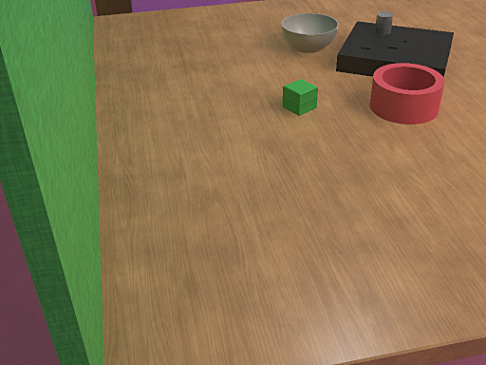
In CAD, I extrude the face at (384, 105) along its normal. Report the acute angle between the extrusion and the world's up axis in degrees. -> 90°
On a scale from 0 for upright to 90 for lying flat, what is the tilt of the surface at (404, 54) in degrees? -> 90°
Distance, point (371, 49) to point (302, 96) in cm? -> 20 cm
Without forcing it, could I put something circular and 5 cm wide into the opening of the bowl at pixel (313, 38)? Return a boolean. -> true
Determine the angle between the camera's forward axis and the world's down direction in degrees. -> 54°
